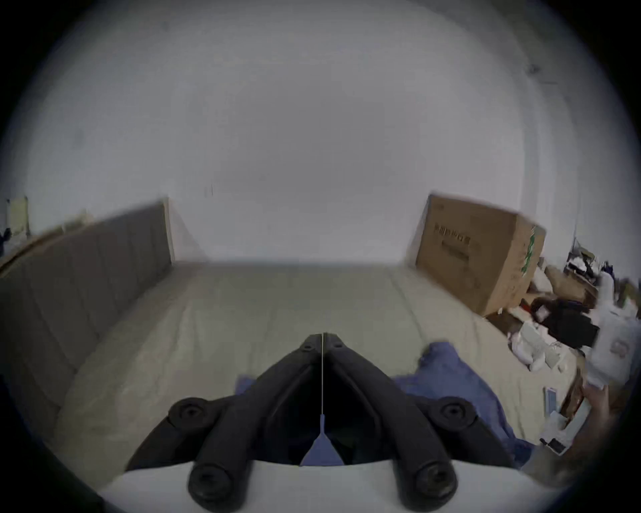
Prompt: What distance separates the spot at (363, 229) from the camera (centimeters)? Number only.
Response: 103.0

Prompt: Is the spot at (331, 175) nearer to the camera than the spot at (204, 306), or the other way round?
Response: spot at (204, 306)

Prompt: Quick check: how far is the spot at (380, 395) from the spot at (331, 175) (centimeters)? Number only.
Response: 95.7

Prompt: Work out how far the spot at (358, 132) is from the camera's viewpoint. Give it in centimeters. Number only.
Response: 82.9

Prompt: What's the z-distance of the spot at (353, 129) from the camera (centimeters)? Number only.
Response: 82.1

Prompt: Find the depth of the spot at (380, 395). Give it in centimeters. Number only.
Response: 5.6

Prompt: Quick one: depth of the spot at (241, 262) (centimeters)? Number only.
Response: 94.9

